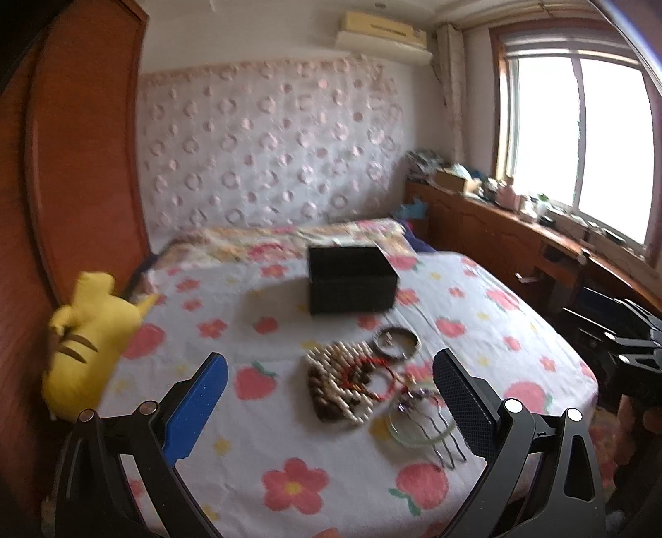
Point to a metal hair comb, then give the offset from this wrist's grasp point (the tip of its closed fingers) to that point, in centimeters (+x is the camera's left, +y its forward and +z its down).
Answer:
(443, 443), offset (-10.8, 5.9, 12.0)

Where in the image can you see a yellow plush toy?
[87, 331]

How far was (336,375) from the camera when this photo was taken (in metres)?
0.255

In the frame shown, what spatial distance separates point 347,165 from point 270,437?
2.203 m

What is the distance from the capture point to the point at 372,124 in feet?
6.273

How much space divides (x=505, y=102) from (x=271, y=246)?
2145mm

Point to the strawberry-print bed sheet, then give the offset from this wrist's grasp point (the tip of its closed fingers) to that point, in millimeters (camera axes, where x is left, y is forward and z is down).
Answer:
(290, 414), offset (39, 94, 96)

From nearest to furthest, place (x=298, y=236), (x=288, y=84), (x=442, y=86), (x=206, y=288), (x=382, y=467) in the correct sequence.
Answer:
(x=382, y=467) → (x=206, y=288) → (x=298, y=236) → (x=288, y=84) → (x=442, y=86)

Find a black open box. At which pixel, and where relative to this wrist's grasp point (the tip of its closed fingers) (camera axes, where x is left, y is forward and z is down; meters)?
(352,286), offset (-0.030, 0.213, -0.029)

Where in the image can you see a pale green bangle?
(414, 431)

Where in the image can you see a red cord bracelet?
(364, 373)

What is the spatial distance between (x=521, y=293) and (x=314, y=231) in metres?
1.173

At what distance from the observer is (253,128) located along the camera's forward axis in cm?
171.7

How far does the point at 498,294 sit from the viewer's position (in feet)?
1.407

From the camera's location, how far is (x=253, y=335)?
32.5 cm

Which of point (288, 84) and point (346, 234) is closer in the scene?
point (346, 234)

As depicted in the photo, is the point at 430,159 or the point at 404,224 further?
the point at 430,159

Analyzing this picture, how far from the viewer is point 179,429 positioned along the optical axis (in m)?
0.062

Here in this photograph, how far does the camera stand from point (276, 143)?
1832 millimetres

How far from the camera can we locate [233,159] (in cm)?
179.9

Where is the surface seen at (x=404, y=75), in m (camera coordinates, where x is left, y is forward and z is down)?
(-0.690, 1.723, -1.920)

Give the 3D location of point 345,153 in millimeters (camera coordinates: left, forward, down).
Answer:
(-131, 2007, -1107)

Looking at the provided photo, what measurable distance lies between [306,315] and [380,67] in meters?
2.395
